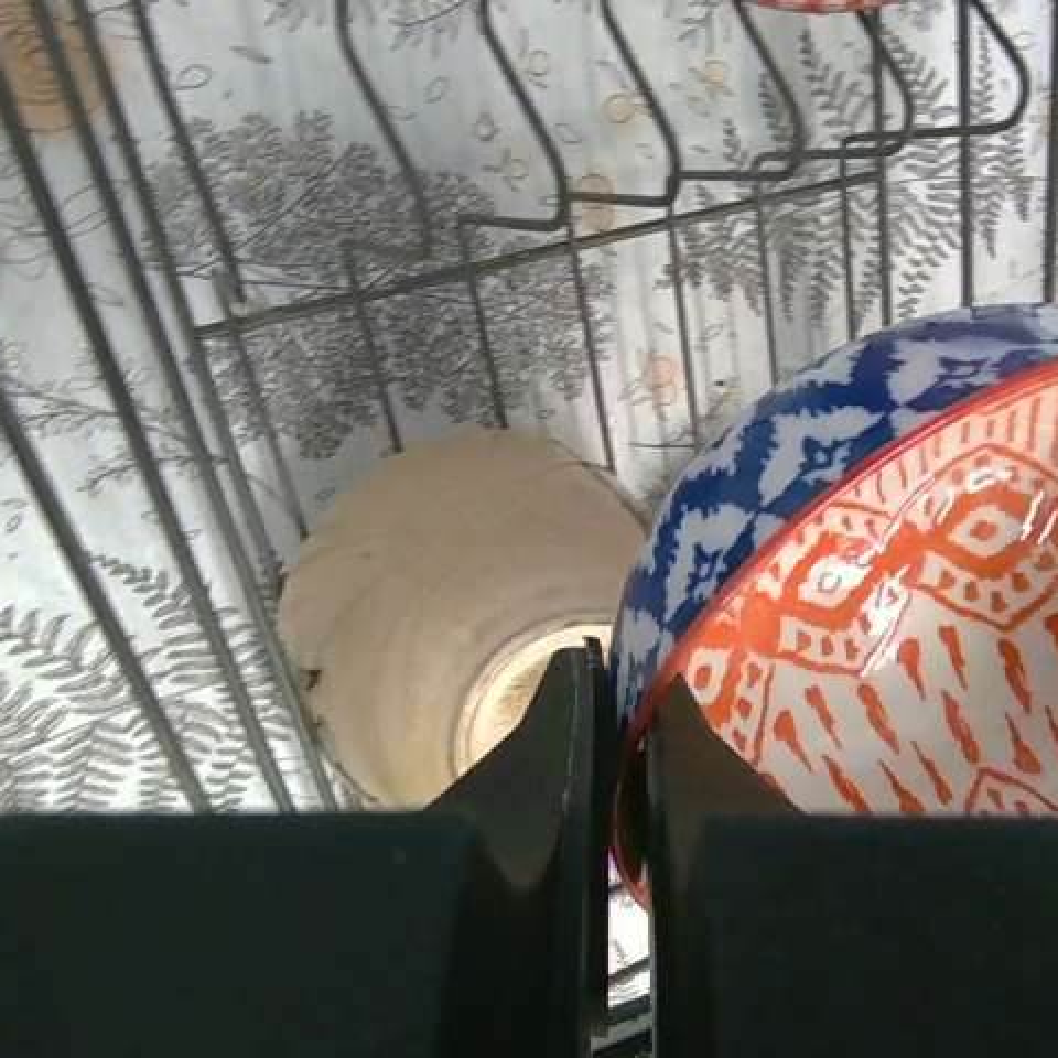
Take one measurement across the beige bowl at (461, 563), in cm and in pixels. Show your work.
Actual size: about 9.2 cm
Edge pixels: (313, 717), (586, 464)
Size in the image = sqrt((586 - 313)^2 + (717 - 464)^2) = 372 px
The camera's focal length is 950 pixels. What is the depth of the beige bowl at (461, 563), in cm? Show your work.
Depth = focal length * actual size / size in the image = 950 * 9.2 / 372 = 23.5 cm
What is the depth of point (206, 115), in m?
0.23
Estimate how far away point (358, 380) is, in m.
0.27
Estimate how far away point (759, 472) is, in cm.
10.6
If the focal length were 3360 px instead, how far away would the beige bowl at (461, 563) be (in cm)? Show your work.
Depth = focal length * actual size / size in the image = 3360 * 9.2 / 372 = 83.1 cm
